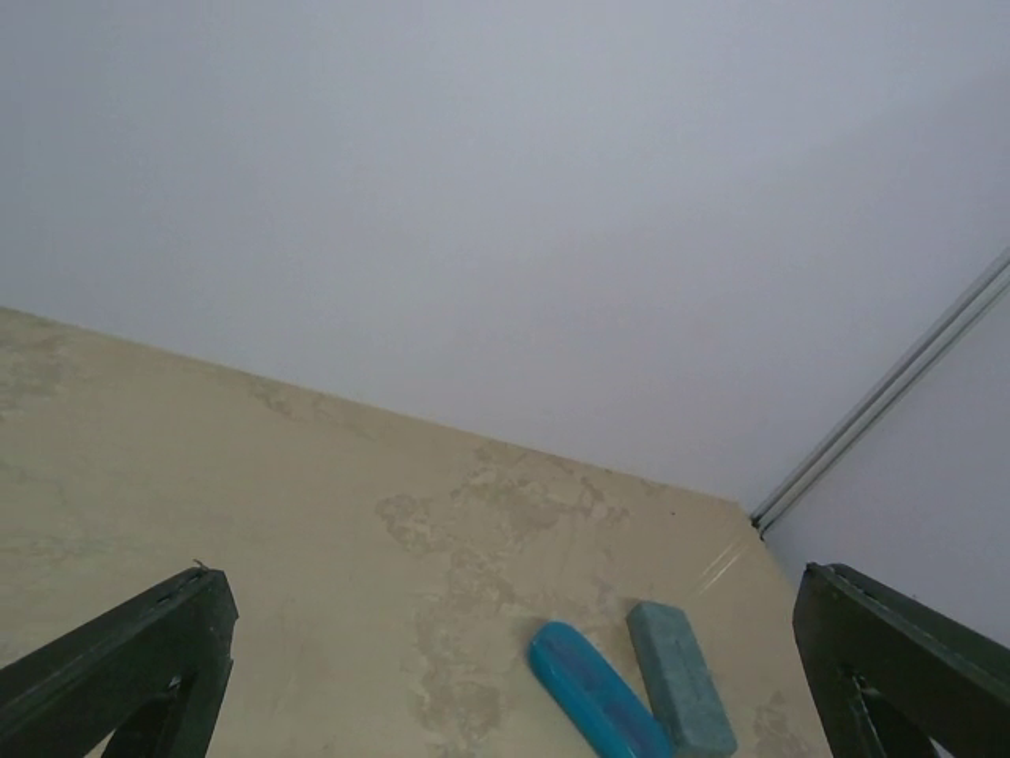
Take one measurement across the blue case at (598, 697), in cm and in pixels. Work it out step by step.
Real span ≈ 6.0 cm
Endpoints: (572, 719), (621, 679)
Apparent span = √((621 − 572)² + (719 − 679)²) = 63 px
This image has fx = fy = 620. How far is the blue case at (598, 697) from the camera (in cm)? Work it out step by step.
Distance = focal length × real span / apparent span = 620 × 6.0 / 63 = 59.0 cm
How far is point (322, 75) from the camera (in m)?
0.56
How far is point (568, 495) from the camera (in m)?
0.85
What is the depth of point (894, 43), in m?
0.64
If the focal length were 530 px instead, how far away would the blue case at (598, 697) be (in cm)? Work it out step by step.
Distance = focal length × real span / apparent span = 530 × 6.0 / 63 = 50.5 cm
